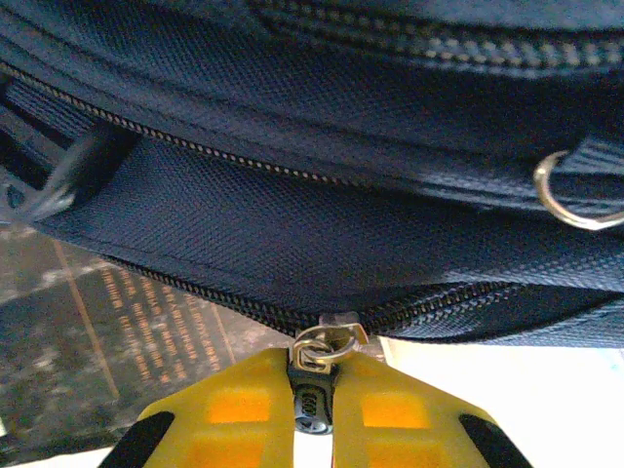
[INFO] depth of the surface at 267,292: 80 mm
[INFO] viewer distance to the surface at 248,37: 63 mm
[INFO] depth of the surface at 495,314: 80 mm
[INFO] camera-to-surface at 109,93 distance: 69 mm
